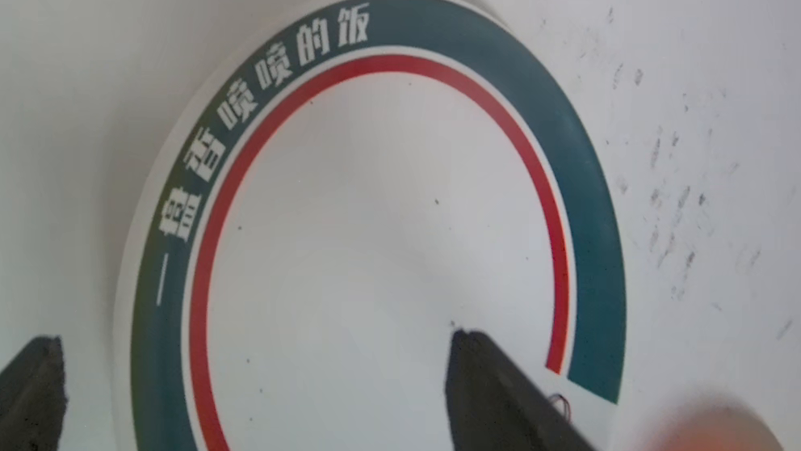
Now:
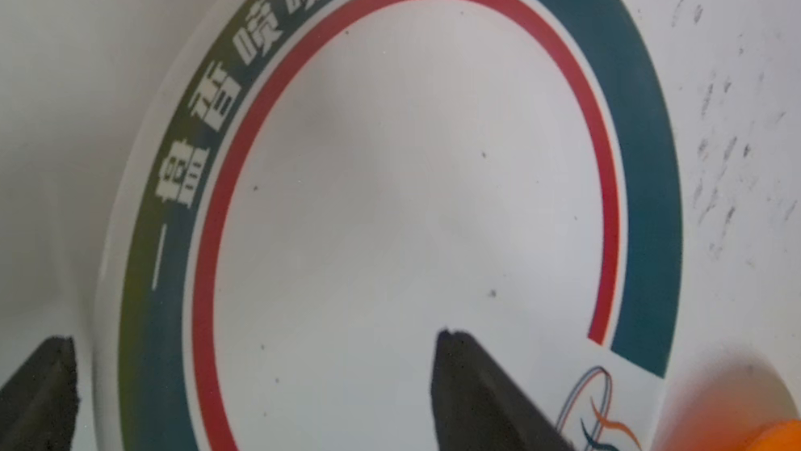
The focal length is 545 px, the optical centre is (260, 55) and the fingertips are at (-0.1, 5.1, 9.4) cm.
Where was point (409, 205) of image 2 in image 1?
[375, 243]
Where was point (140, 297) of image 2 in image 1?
[147, 313]
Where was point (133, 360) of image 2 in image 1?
[142, 365]
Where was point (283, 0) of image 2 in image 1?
[257, 79]
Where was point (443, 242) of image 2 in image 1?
[408, 275]
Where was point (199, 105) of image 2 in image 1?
[192, 161]
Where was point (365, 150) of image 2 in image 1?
[333, 198]
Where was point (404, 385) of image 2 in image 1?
[380, 399]
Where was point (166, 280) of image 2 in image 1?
[168, 299]
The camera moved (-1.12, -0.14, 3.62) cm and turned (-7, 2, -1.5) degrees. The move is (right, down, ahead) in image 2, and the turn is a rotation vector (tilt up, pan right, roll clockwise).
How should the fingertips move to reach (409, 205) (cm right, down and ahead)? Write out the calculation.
Match in image 1: (375, 243)
Lens distortion: small
Corrected for the turn = (375, 243) rotated by (7, -2, 1.5) degrees = (348, 173)
Disparity in x = 348 - 409 = -61 px
Pixels from centre = 348 - 260 = 88 px
Depth = (focal length * move right - pixels from centre * move ahead) / disparity = (545 * (-1.12) - 88 * 3.62) / (-61) = (-610.4 - 318.56) / (-61) = -928.96 / (-61) = 15.2 cm
Right of the camera ≈ 4.2 cm
Down from the camera ≈ 3.9 cm
From the fingertips = (right, down, depth) - fingertips = (4.2, 3.9, 15.2) - (-0.1, 5.1, 9.4) = (4.3, -1.2, 5.8) cm
Between the fingers? no
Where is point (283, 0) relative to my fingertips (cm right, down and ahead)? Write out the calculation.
Match in image 1: (257, 79)
Lens distortion: small
Corrected for the turn = (257, 79) rotated by (7, -2, 1.5) degrees = (238, 12)
Disparity in x = 238 - 283 = -45 px
Pixels from centre = 238 - 260 = -22 px
Depth = (focal length * move right - pixels from centre * move ahead) / disparity = (545 * (-1.12) - (-22) * 3.62) / (-45) = (-610.4 - (-79.64)) / (-45) = -530.76 / (-45) = 11.8 cm
Right of the camera = (x - centre x) * depth / focal length = (283 - 260) * 11.8 / 545 = 0.5 cm
Down from the camera = (y - centre y) * depth / focal length = (0 - 55) * 11.8 / 545 = -1.2 cm
From the fingertips = (right, down, depth) - fingertips = (0.5, -1.2, 11.8) - (-0.1, 5.1, 9.4) = (0.6, -6.3, 2.4) cm
Between the fingers? no
